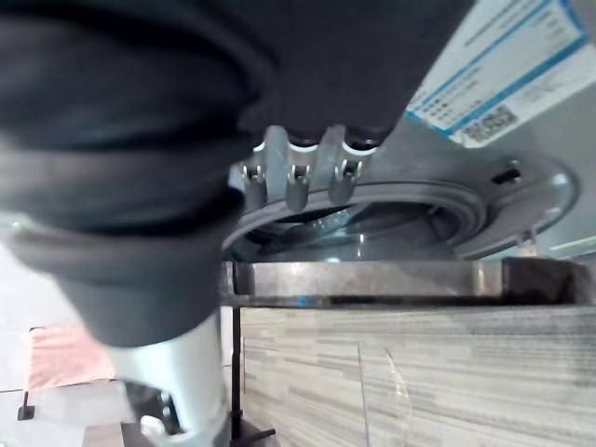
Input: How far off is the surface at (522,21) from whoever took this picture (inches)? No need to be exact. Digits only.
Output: 5
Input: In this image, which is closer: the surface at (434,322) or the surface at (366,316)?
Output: surface at (434,322)
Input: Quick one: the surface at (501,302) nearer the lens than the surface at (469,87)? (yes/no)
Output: No
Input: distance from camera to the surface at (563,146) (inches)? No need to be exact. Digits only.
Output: 7
